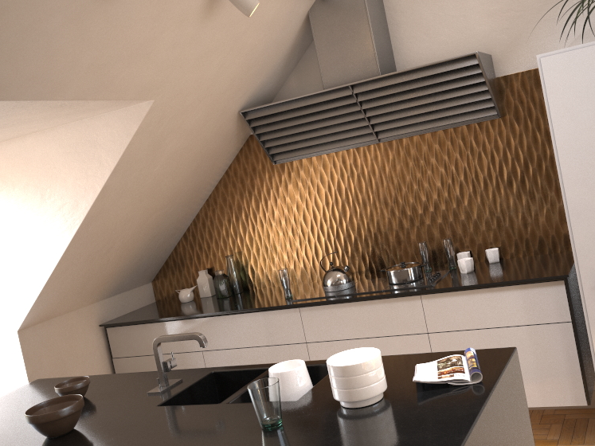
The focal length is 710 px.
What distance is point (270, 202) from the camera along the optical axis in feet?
15.9

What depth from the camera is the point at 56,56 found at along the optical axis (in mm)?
2841

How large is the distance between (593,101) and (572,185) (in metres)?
0.39

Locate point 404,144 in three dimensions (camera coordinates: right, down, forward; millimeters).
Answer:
(665, -489, 4356)

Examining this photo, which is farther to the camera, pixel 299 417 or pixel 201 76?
pixel 201 76

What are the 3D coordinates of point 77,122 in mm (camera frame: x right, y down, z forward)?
(-1191, -548, 3870)

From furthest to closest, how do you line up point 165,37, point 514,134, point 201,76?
point 514,134 > point 201,76 > point 165,37

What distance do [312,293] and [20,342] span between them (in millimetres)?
1777

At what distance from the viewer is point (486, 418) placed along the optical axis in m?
2.06

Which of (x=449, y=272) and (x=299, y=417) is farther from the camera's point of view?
(x=449, y=272)

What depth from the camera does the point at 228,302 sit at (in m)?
4.72

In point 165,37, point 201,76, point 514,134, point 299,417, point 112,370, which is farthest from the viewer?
point 112,370

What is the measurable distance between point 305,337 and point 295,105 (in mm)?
1398

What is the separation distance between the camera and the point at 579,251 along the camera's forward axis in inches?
128

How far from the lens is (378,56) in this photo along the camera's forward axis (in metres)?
4.05

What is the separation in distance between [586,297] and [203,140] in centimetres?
239

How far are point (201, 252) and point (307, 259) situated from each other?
33.7 inches

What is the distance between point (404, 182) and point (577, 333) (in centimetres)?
141

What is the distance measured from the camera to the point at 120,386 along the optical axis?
318cm

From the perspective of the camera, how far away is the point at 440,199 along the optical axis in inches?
170

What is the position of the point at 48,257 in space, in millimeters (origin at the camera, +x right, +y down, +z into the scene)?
(-1427, 196, 4127)

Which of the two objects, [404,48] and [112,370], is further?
[112,370]

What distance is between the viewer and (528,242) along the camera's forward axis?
4107 millimetres
